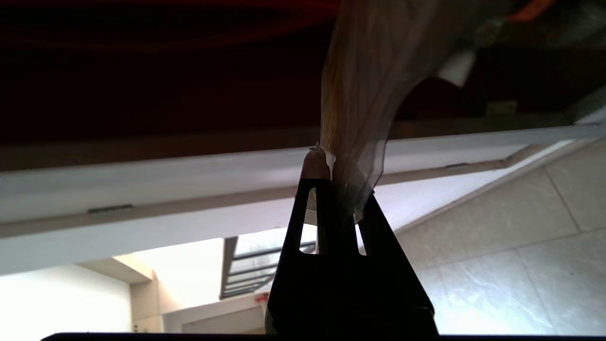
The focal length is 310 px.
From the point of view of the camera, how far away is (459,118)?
0.300m

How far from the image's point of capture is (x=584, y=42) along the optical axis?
0.310m

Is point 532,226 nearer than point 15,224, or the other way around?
point 15,224

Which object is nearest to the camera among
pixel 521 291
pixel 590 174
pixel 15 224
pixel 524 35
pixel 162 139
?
pixel 162 139

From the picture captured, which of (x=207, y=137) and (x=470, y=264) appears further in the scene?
(x=470, y=264)

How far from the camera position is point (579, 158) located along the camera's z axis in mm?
1173

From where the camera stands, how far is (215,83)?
275mm

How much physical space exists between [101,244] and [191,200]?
1.171 feet

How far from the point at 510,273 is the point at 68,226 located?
5.904 ft

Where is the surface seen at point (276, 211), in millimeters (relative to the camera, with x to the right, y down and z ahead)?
(-100, 132, 1085)

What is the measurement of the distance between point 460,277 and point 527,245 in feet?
1.705

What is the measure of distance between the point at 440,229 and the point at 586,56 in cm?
177.9

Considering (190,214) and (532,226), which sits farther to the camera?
(532,226)

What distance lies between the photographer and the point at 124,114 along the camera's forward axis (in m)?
0.242

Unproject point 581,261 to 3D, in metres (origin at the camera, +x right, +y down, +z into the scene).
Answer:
(1.086, 0.345, 1.218)

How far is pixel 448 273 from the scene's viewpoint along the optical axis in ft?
6.323

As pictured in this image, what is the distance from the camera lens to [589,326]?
1.231 m

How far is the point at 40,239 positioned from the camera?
796mm

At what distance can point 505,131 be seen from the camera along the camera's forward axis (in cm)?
30.6

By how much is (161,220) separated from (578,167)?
1.497m

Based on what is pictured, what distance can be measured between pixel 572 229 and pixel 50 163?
5.310 ft

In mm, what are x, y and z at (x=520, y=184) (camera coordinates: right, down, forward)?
(977, 51, 1404)

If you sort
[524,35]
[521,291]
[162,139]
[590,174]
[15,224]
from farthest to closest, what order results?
[521,291] > [590,174] > [15,224] > [524,35] > [162,139]
